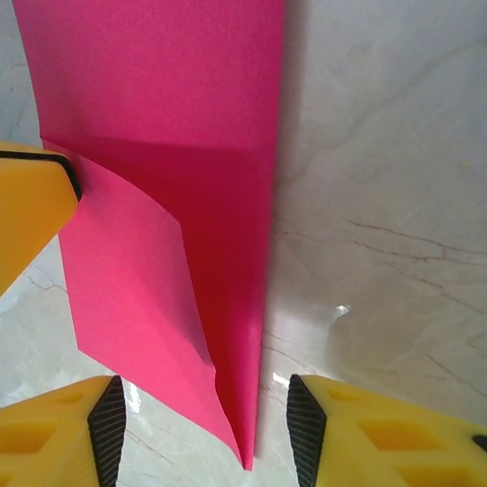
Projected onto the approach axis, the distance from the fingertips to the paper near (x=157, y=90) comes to 4 cm.
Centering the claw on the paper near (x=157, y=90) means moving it 1 cm left and 6 cm up.
